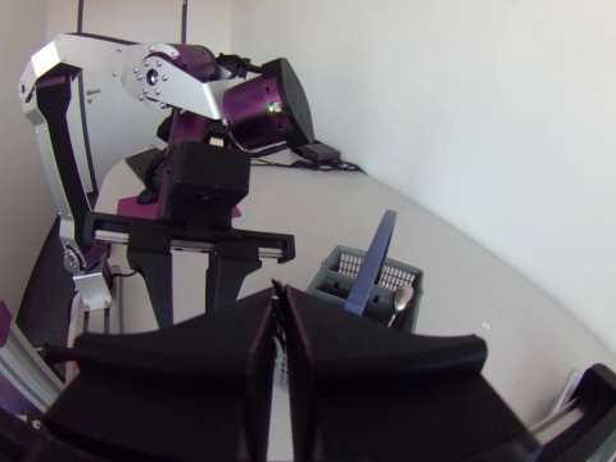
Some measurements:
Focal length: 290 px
The z-distance from the camera to the spot at pixel (466, 140) is 29 in.
The z-distance from the camera to the spot at pixel (146, 155) is 44 in.
The range from the camera to the spot at pixel (131, 31) is 72 in.
The camera sees the spot at pixel (312, 85) at a depth of 53 in.
The actual distance between the spot at pixel (131, 31) and the spot at pixel (266, 256) is close to 113 in.
The spot at pixel (266, 256) lies at roughly 9 in from the camera.
As the crow flies, the spot at pixel (465, 30) to the spot at pixel (312, 85) is 34 in.
